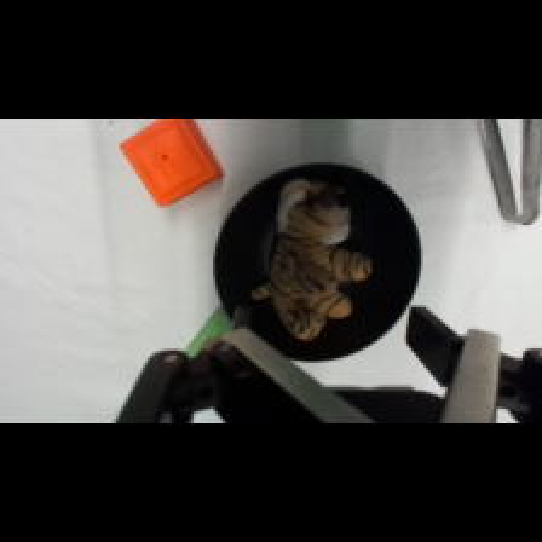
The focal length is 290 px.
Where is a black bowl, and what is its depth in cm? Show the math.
Location: (385, 231)
Edge pixels: (240, 200), (398, 316)
Span in pixels = sqrt((398 - 240)^2 + (316 - 200)^2) = 196 px
Real span ≈ 17.5 cm
Depth = focal length * real span / span in pixels = 290 * 17.5 / 196 = 25.9 cm
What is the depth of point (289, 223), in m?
0.25
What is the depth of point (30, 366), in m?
0.35
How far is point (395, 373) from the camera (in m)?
0.36
